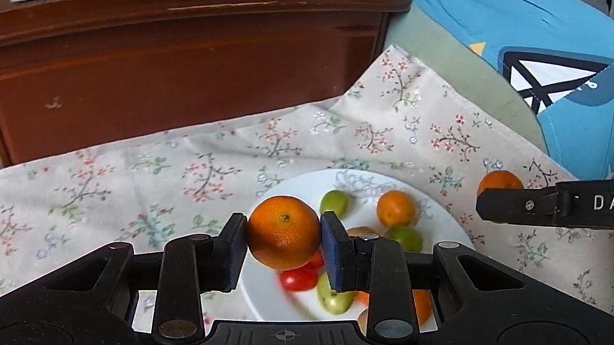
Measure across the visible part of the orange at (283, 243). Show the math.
Real size: about 3.0 cm
Opposite edges: (283, 195), (283, 270)
Apparent size = 270 - 195 = 75 px
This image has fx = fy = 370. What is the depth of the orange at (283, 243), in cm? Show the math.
Depth = focal length * real size / apparent size = 370 * 3.0 / 75 = 14.8 cm
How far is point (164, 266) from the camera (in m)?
0.084
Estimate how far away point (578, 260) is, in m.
0.262
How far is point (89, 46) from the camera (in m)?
0.277
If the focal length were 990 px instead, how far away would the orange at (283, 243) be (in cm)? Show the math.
Depth = focal length * real size / apparent size = 990 * 3.0 / 75 = 39.6 cm
